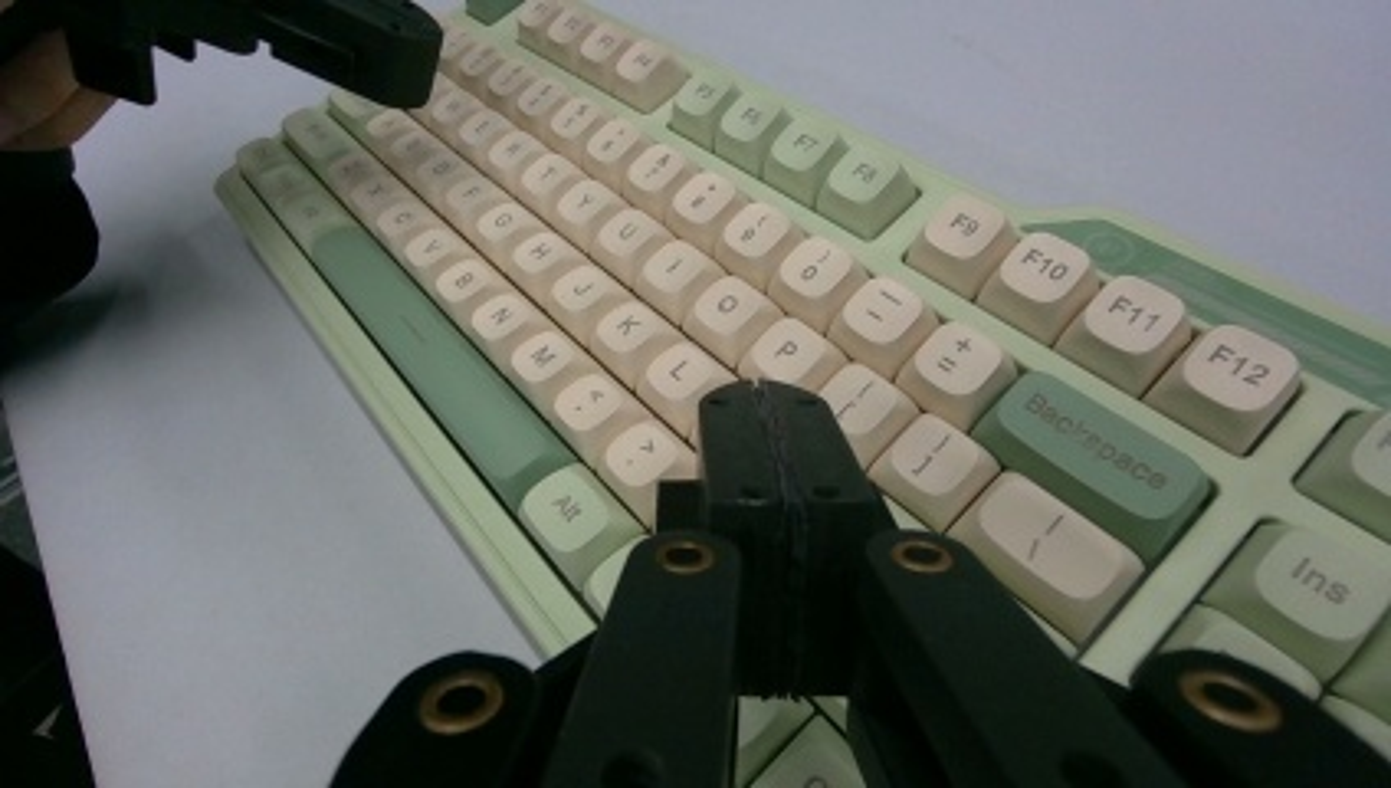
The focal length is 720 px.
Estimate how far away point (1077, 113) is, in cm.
22.0
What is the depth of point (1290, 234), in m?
0.181
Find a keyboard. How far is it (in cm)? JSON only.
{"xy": [595, 238], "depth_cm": 18.9}
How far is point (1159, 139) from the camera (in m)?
0.208
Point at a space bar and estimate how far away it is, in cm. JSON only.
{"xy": [503, 438], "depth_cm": 15.8}
